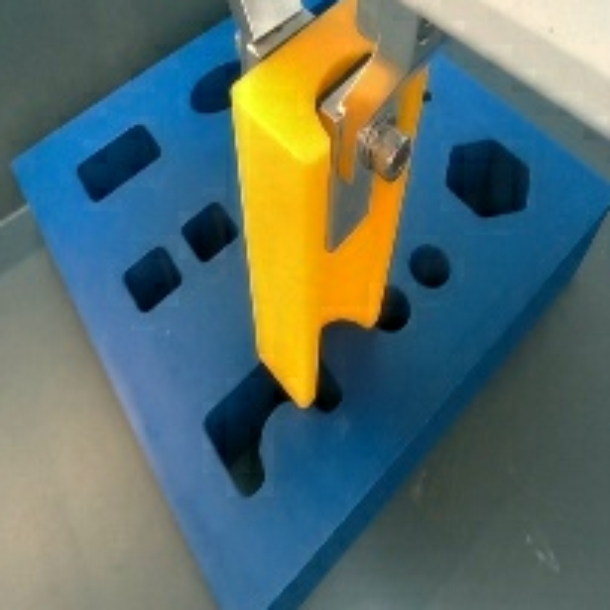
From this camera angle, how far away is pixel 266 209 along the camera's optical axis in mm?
133

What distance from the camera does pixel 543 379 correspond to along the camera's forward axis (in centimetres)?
24.1

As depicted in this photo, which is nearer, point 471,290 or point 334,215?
point 334,215

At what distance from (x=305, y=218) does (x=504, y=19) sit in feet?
0.216

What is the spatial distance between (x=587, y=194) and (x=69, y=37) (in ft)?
0.997

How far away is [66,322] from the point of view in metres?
0.265

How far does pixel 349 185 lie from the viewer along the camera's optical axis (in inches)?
5.03

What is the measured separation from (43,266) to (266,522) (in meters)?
0.204

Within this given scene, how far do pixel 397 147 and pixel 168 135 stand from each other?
0.181 m

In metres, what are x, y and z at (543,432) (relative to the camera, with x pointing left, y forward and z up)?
(-0.115, 0.230, -0.046)

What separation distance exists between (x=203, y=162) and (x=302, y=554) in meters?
0.157

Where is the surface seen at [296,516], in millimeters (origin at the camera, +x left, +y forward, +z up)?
(3, 169, -57)

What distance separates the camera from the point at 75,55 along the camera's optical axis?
289 mm

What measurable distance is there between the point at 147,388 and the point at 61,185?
11.2cm

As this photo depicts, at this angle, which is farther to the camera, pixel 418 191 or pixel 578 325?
pixel 578 325

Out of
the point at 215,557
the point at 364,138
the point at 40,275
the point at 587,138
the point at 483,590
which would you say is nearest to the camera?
the point at 364,138

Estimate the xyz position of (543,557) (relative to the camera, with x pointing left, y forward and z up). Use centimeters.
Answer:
(-10.3, 20.7, -8.2)

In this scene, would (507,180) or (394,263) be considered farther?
(507,180)

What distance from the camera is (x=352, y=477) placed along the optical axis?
6.84 inches

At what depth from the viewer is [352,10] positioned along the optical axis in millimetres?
129

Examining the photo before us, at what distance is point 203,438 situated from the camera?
0.181 meters

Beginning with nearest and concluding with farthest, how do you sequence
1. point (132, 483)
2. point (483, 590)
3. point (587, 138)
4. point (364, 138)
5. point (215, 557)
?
point (364, 138)
point (215, 557)
point (483, 590)
point (132, 483)
point (587, 138)

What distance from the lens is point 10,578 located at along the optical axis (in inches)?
8.20
